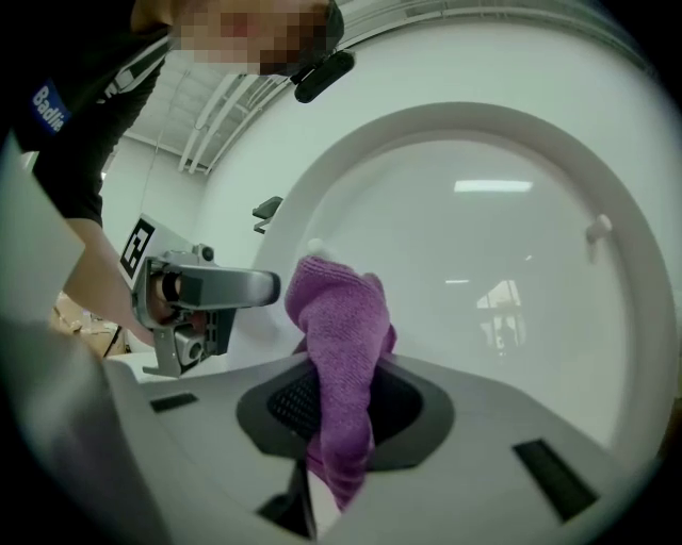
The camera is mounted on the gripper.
The estimated depth of the cloth at 341,341 from the camera is 8.2 cm.
The distance between the lens and point 278,177 is 67.8 cm.
A straight line from point 281,365 to the cloth at 341,341 would be 3.5 cm long.
In terms of distance to the camera, between point 198,240 and point 350,401 the larger belongs to point 198,240.
In this image, the depth of point 281,365 is roughly 7.6 cm.
